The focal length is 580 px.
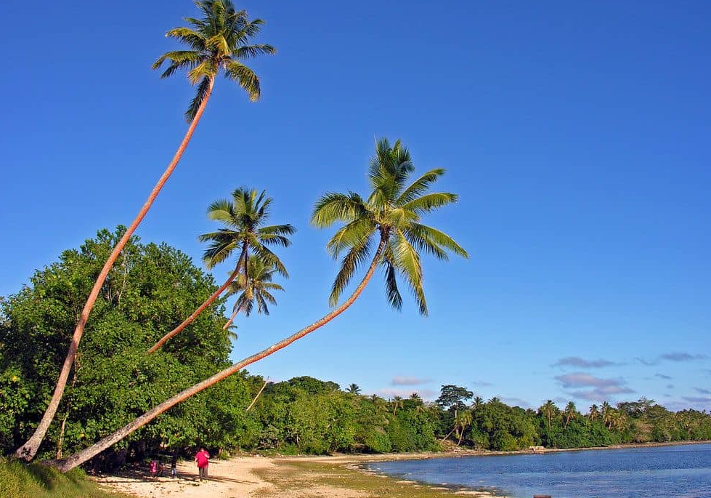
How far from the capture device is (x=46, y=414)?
17.3 meters

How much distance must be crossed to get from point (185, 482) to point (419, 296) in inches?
602

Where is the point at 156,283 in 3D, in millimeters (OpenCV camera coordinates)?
(-8431, 1479, 24680)

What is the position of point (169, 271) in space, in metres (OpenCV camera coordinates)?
(-8.66, 1.05, 27.12)

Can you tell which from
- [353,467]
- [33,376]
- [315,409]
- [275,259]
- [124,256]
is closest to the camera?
[33,376]

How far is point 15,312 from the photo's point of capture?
19.8m

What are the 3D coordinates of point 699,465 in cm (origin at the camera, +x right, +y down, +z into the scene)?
(3735, 2348, 6294)

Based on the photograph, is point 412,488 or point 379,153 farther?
point 412,488

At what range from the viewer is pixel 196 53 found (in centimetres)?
1996

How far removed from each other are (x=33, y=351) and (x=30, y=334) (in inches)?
24.9

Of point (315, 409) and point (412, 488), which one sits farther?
point (315, 409)

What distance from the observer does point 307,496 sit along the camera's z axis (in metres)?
27.5

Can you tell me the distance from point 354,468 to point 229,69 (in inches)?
1797

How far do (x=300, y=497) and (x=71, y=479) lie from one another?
12.1 m

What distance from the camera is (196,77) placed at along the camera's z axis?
19.1m

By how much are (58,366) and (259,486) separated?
1513cm

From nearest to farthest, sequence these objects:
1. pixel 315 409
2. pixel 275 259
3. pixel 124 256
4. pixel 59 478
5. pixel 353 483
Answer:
pixel 59 478, pixel 124 256, pixel 275 259, pixel 353 483, pixel 315 409

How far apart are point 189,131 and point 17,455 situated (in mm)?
11140

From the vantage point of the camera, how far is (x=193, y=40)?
20.0m

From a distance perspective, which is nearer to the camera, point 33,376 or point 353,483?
point 33,376

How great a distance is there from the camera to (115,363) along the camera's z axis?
1949cm

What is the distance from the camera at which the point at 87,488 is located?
59.0 feet

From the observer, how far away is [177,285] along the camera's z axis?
27.1m
